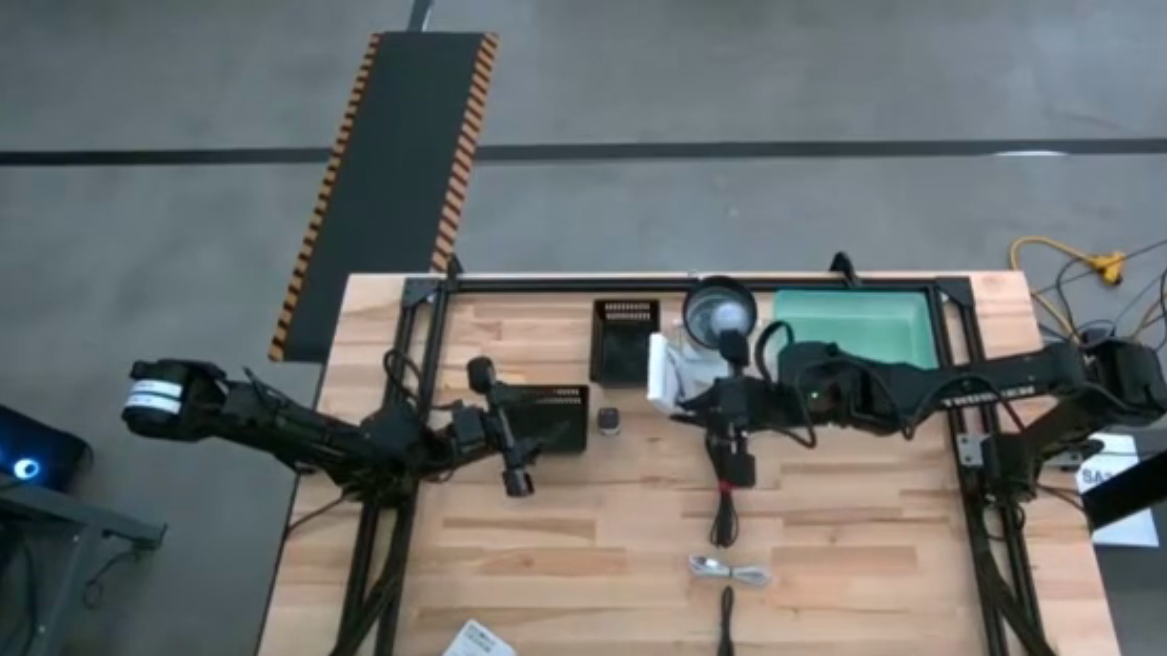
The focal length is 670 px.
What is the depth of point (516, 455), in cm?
82.9
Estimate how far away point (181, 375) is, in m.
0.733
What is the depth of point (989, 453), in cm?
91.5
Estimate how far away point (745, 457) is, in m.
0.768
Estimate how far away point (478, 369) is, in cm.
85.7
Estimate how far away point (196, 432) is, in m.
0.725
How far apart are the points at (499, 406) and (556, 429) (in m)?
0.083
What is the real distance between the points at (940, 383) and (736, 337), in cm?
23.2
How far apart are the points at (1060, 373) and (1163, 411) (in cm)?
12.0
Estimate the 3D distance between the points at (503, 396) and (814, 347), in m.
0.396
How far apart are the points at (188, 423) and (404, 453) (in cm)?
22.6
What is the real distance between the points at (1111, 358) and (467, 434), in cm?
70.7
